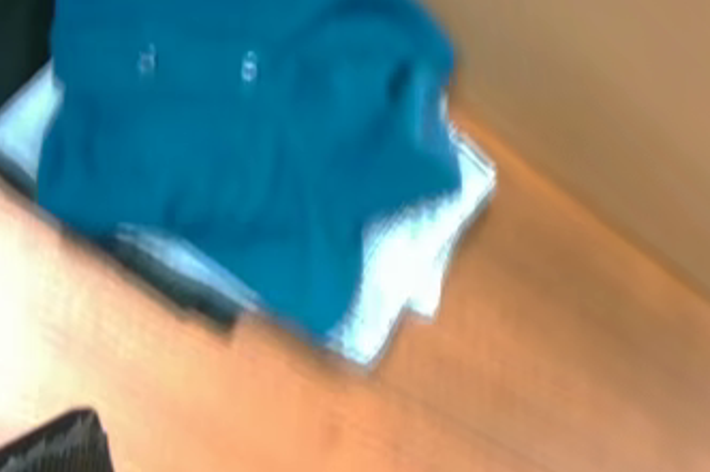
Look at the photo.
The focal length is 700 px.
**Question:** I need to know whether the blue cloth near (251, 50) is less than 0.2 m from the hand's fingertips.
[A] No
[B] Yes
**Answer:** [A] No

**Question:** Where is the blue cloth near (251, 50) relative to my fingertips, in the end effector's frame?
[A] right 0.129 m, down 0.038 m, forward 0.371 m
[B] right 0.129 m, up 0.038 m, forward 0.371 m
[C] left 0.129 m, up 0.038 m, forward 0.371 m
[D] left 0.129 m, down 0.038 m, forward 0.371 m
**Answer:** [D] left 0.129 m, down 0.038 m, forward 0.371 m

